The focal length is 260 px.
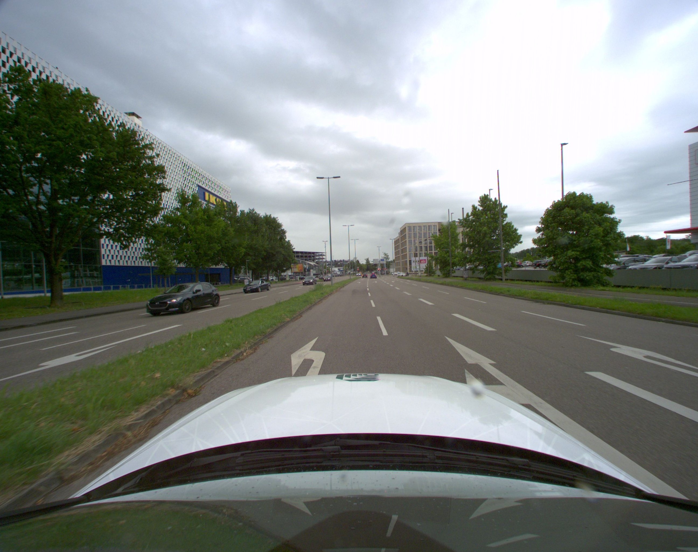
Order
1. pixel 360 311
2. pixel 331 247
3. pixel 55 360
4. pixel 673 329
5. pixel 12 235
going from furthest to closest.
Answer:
pixel 331 247 → pixel 12 235 → pixel 360 311 → pixel 673 329 → pixel 55 360

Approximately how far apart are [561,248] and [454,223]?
29.4 metres

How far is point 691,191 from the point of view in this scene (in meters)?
57.4

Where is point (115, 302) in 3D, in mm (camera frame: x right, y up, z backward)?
(-18350, -2159, -20082)

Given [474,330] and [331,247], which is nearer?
[474,330]

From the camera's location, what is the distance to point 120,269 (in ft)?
134

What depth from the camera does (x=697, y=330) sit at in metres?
6.46

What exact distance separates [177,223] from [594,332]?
150 feet

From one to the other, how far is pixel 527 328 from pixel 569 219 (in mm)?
15751

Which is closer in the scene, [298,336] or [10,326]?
[298,336]

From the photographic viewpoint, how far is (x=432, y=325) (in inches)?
294

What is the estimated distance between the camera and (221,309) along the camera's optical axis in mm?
12350

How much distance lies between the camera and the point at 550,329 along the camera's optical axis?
22.2 feet

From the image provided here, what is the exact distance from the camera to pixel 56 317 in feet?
42.8

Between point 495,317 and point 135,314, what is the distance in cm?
1650

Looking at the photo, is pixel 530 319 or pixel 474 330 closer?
pixel 474 330

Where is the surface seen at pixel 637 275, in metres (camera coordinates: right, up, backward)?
(21.45, -0.11, -19.73)

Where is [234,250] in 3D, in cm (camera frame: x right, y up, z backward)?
(-1904, 375, -4172)

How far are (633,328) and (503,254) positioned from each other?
21694 millimetres

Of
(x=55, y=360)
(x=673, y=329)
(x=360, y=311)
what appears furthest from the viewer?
(x=360, y=311)

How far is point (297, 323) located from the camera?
8050 mm

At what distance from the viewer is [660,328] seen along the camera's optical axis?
22.2ft

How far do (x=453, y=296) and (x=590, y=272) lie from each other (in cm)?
942
